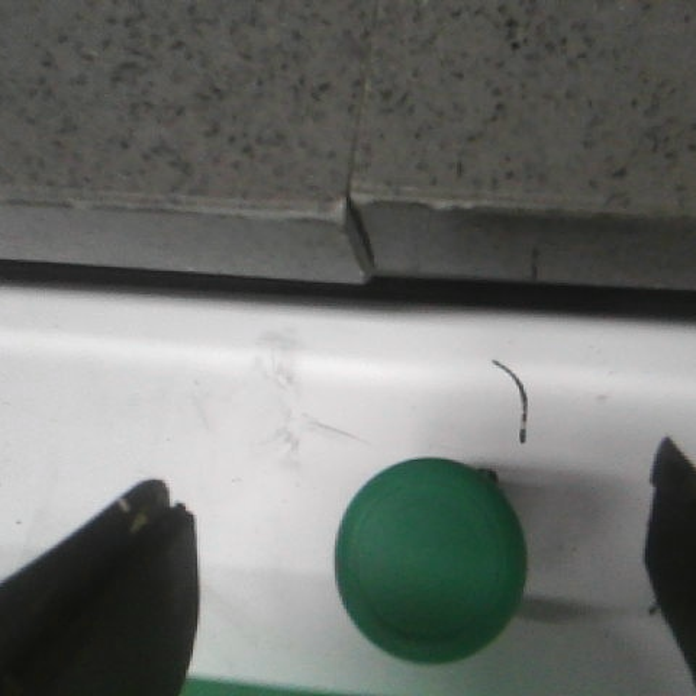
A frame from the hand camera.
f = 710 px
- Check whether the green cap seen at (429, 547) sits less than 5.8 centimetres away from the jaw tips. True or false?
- true
